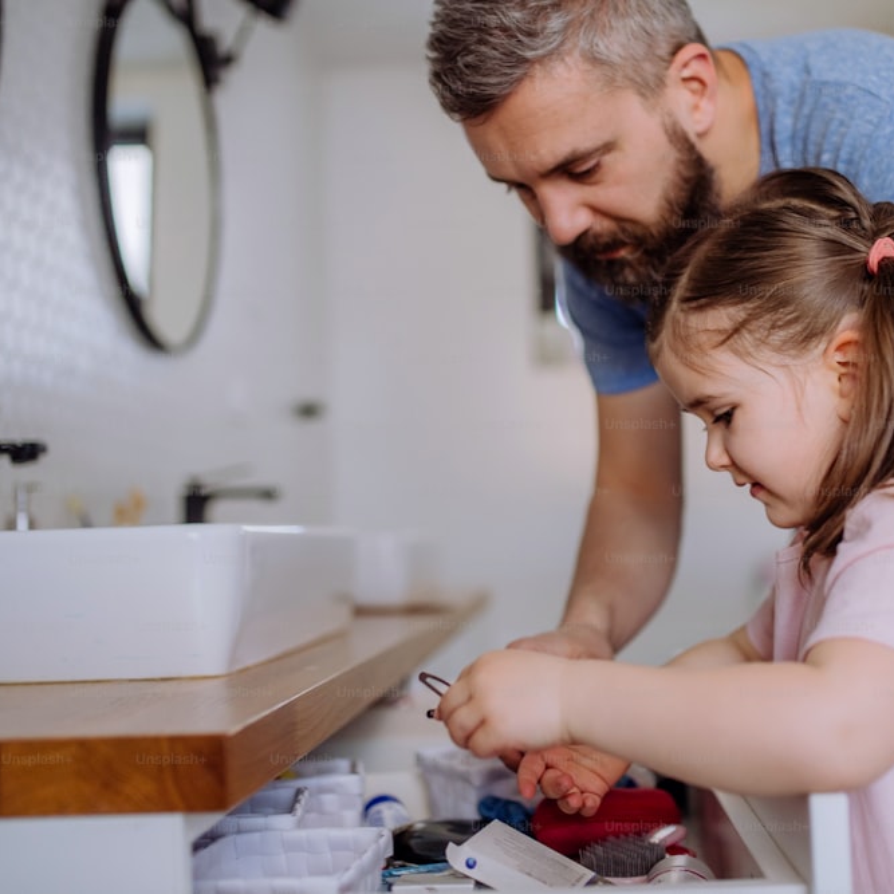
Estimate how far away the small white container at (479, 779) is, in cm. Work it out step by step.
Edge pixels: (415, 755), (530, 805)
True span ≈ 12.6 cm
Span in pixels = √((530 − 415)² + (805 − 755)²) = 125 px
Focal length ≈ 1130 px
Distance from the camera = focal length × true span / span in pixels = 1130 × 12.6 / 125 = 113.9 cm
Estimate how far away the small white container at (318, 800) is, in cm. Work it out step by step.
Edge pixels: (261, 792), (363, 790)
True span ≈ 8.9 cm
Span in pixels = √((363 − 261)² + (792 − 790)²) = 102 px
Distance from the camera = focal length × true span / span in pixels = 1130 × 8.9 / 102 = 98.6 cm
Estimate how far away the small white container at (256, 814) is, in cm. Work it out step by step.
Edge pixels: (196, 839), (302, 815)
True span ≈ 8.8 cm
Span in pixels = √((302 − 196)² + (839 − 815)²) = 109 px
Distance from the camera = focal length × true span / span in pixels = 1130 × 8.8 / 109 = 91.2 cm
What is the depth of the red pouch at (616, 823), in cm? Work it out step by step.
Edge pixels: (532, 834), (679, 809)
True span ≈ 13.0 cm
Span in pixels = √((679 − 532)² + (834 − 809)²) = 149 px
Distance from the camera = focal length × true span / span in pixels = 1130 × 13.0 / 149 = 98.6 cm
